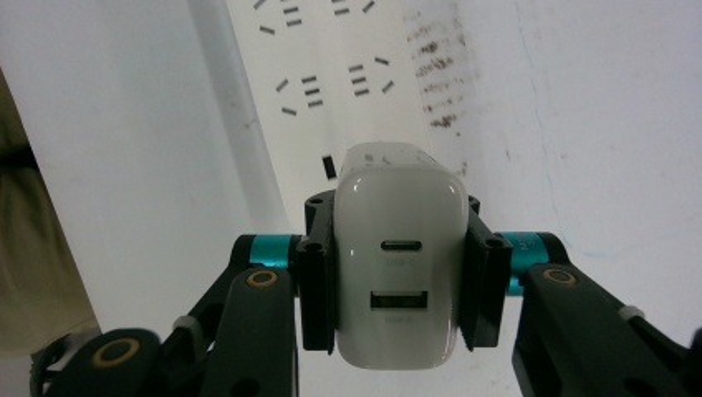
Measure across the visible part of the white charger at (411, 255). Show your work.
Physical span ≈ 2.9 cm
Opposite edges: (338, 255), (462, 255)
Span in the image = 462 - 338 = 124 px
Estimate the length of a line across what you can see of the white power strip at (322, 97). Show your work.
Physical span ≈ 8.6 cm
Opposite edges: (258, 116), (414, 72)
Span in the image = sqrt((414 - 258)^2 + (116 - 72)^2) = 162 px
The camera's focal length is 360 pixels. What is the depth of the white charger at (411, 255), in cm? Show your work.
Distance from the camera = focal length * physical span / span in the image = 360 * 2.9 / 124 = 8.4 cm
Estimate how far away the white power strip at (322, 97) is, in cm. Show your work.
Distance from the camera = focal length * physical span / span in the image = 360 * 8.6 / 162 = 19.1 cm
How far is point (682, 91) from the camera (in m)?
0.238
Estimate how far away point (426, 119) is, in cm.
22.4
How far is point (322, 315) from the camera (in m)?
0.082
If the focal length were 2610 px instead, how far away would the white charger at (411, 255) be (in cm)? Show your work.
Distance from the camera = focal length * physical span / span in the image = 2610 * 2.9 / 124 = 61.0 cm
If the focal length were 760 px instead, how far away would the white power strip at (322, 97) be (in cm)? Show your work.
Distance from the camera = focal length * physical span / span in the image = 760 * 8.6 / 162 = 40.3 cm
